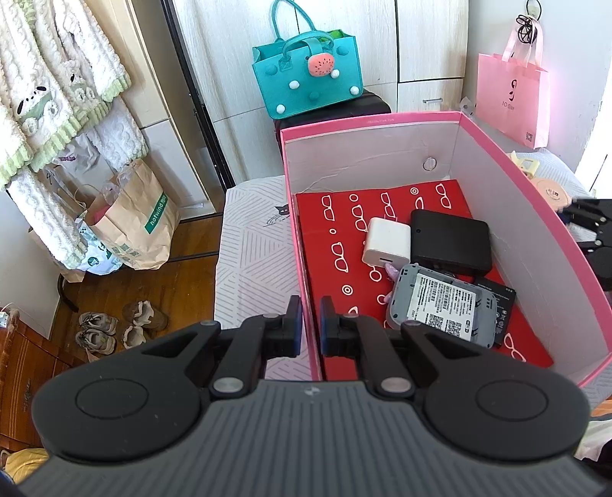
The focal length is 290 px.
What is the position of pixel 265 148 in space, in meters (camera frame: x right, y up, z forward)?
(-0.171, 0.339, 1.039)

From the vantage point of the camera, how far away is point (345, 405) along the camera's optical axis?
5.3 cm

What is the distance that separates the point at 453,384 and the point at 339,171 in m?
0.27

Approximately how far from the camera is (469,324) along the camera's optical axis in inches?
7.90

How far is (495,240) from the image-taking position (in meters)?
0.26

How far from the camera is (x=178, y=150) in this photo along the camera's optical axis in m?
1.04

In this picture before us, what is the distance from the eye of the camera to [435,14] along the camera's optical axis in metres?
0.73

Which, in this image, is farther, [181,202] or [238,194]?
[181,202]

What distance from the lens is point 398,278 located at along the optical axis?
223 millimetres

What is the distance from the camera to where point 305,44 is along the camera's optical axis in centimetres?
65.4

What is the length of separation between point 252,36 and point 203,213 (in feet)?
2.82

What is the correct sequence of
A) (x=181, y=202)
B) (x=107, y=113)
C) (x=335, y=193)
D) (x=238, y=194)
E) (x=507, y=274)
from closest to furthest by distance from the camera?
(x=507, y=274) < (x=335, y=193) < (x=238, y=194) < (x=107, y=113) < (x=181, y=202)

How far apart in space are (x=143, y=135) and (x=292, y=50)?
2.271 ft

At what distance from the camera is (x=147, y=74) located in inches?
30.30

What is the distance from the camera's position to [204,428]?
0.148 feet

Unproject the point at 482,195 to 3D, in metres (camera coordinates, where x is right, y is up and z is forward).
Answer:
(0.186, 0.046, 0.266)

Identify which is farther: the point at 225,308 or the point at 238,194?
the point at 238,194

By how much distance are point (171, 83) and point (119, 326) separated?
1.01 m

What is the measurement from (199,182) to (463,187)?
1.12 metres

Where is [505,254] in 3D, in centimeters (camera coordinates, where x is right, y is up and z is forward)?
(19.7, -1.6, 23.9)

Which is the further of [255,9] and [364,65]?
[364,65]

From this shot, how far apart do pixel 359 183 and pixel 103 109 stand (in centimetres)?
85.6

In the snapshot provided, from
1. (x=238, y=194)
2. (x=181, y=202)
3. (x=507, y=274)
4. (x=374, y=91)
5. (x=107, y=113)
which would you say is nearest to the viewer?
(x=507, y=274)
